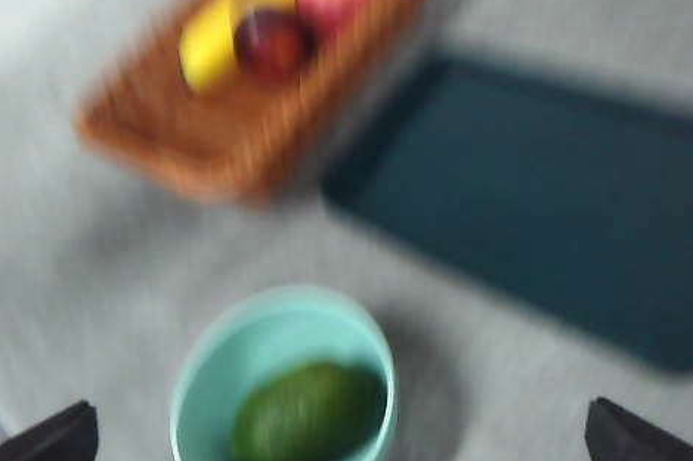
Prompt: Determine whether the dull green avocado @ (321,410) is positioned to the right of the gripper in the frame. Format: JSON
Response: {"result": false}

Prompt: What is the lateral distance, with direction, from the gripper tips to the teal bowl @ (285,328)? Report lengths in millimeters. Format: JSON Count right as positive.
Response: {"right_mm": -31}

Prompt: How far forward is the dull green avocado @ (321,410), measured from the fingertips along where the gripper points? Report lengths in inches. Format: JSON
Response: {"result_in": 7.2}

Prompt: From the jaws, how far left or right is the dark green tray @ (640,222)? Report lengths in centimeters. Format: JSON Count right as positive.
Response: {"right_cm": 16.8}

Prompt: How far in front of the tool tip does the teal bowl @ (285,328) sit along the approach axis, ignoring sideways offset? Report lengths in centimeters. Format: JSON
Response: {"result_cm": 22.7}

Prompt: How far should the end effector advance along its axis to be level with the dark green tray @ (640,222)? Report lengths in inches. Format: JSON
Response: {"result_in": 10.0}

